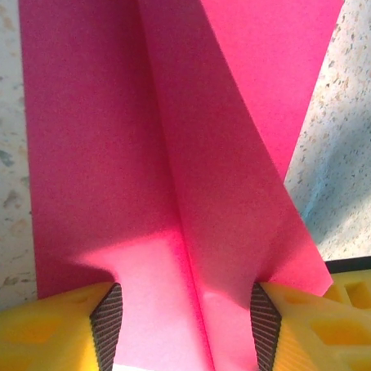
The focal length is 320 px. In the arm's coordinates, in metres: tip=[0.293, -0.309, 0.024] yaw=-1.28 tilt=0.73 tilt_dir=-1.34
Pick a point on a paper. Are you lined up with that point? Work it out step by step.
Paper: at (164, 148)
Going straight down, the gripper lands at: (159, 274)
Error right in the picture ≈ 0.004 m
Error up in the picture ≈ 0.043 m
Picture right, in the arm's axes = (cos(yaw), sin(yaw)) = (cos(-1.28), sin(-1.28)) = (0.287, -0.958)
Picture up, in the arm's axes = (-sin(yaw), cos(yaw)) = (0.958, 0.287)
Move = error right × picture right + error up × picture up = 0.004 × (0.287, -0.958) + 0.043 × (0.958, 0.287) = (0.042, 0.009) m
New position = tip + move = (0.293, -0.309) + (0.042, 0.009) = (0.335, -0.300) m
Length of the move = √(0.042² + 0.009²) = 0.043 m
Lined up (within 0.02 m)? 0.043 ≥ 0.02, so no
